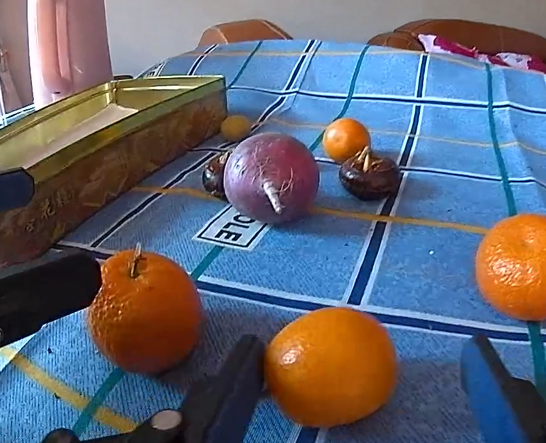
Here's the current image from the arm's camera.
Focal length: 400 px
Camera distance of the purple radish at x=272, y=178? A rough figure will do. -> Around 20 cm.
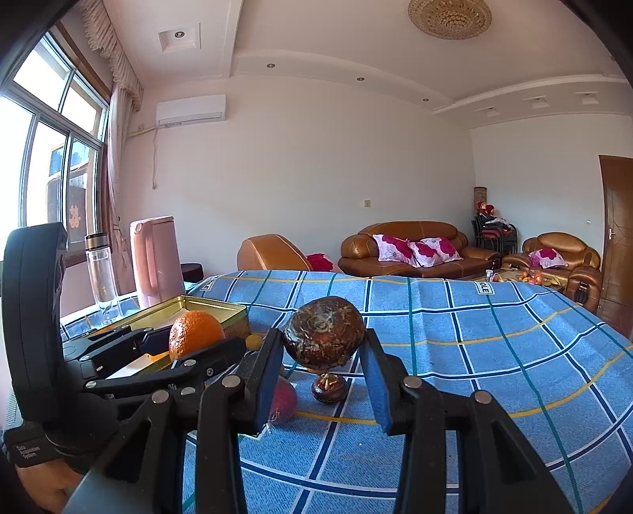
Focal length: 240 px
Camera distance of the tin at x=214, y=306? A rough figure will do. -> Around 43 cm.
